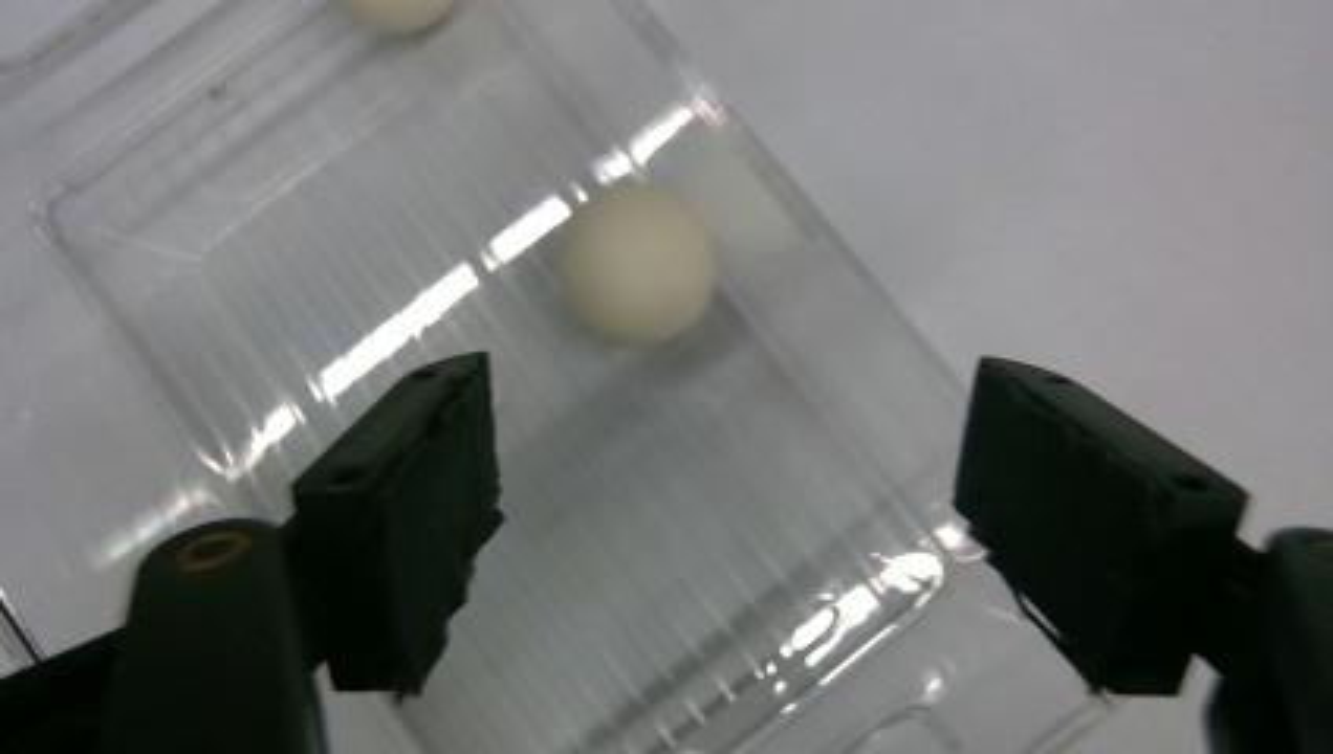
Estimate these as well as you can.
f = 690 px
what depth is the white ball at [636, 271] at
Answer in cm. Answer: 17.7 cm or so.
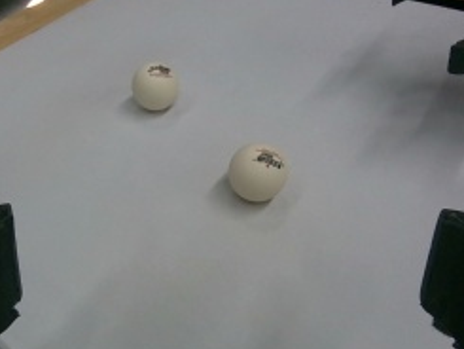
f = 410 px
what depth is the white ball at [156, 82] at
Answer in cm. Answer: 33.7 cm or so.
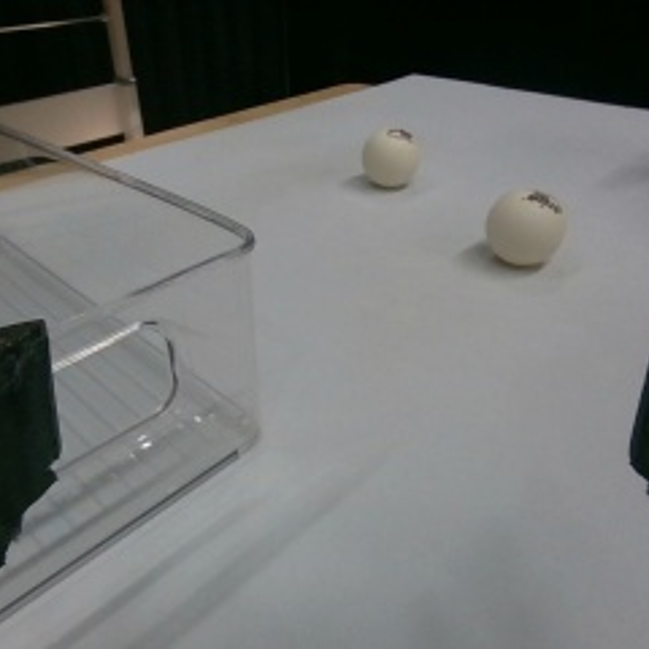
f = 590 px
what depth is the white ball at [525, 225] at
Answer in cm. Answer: 29.5 cm or so.
